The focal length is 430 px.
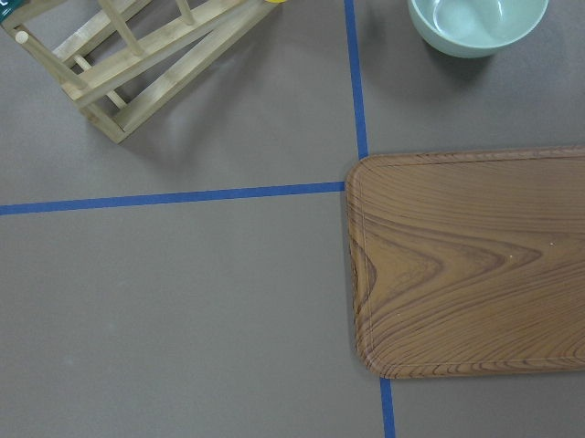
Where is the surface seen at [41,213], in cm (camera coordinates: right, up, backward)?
(-26.0, 0.9, -43.9)

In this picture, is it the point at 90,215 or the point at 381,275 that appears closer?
the point at 381,275

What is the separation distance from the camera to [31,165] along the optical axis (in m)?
0.45

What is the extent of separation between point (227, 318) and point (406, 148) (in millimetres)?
251

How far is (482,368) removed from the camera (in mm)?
393

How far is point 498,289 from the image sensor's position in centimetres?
40.4

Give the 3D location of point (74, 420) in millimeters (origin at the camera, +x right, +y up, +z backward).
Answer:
(-209, -191, -406)

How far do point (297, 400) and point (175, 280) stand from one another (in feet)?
0.54

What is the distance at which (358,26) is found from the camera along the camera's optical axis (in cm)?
46.2

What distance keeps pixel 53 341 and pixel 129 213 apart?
5.70 inches

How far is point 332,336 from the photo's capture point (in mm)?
411

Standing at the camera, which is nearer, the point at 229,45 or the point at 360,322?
the point at 360,322

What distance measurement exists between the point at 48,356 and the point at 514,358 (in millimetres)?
446

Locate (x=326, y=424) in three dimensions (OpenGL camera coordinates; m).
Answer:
(0.032, -0.191, -0.399)

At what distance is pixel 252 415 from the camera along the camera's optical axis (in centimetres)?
40.2

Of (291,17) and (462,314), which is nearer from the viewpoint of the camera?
(462,314)

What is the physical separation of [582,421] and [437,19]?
42.4 centimetres

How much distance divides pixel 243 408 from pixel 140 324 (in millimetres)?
129

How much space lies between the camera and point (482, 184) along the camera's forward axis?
1.378 feet

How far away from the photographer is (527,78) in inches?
17.62

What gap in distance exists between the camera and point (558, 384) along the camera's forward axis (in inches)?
15.70
